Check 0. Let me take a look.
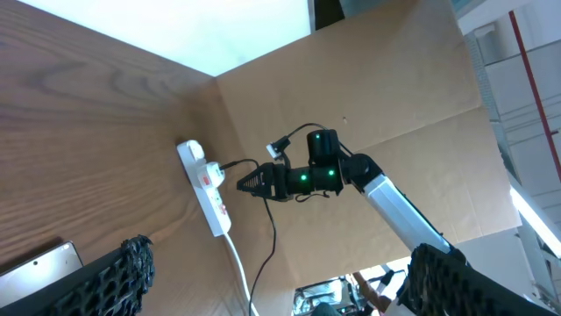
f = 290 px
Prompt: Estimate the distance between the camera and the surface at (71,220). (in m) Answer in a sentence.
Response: In this image, the depth of the surface at (71,220) is roughly 0.31 m.

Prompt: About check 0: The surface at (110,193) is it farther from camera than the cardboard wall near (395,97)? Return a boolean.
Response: False

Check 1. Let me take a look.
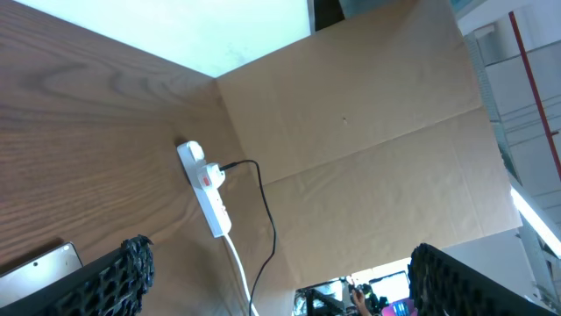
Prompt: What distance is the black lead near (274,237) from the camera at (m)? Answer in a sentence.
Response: The estimated depth of the black lead near (274,237) from the camera is 1.00 m.

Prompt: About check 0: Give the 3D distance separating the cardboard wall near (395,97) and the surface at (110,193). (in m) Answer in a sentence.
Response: distance from the cardboard wall near (395,97) to the surface at (110,193) is roughly 0.82 m

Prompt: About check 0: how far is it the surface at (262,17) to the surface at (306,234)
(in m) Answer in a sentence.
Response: Going straight from the surface at (262,17) to the surface at (306,234) covers 0.71 m.

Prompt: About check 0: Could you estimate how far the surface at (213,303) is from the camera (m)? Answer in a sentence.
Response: The depth at the surface at (213,303) is 0.51 m.

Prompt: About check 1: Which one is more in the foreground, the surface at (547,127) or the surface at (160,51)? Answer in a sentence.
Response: Of the surface at (160,51) and the surface at (547,127), the one nearer the lens is the surface at (160,51).

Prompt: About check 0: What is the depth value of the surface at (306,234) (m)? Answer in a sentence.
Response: Relative to the camera, the surface at (306,234) sits at a depth of 1.01 m.

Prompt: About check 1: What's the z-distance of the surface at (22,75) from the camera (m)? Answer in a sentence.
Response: The surface at (22,75) lies at roughly 0.31 m from the camera.

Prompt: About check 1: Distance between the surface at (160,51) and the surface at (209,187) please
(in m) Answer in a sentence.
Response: The surface at (160,51) and the surface at (209,187) sit about 0.33 m from each other.

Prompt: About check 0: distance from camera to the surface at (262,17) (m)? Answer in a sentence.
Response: The surface at (262,17) sits 0.67 m from the camera.

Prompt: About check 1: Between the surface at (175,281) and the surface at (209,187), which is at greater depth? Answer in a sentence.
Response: Measured from the camera, the farther of the surface at (175,281) and the surface at (209,187) is the surface at (209,187).

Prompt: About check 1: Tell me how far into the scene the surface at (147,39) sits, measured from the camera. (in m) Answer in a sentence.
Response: The surface at (147,39) is at a depth of 0.56 m.

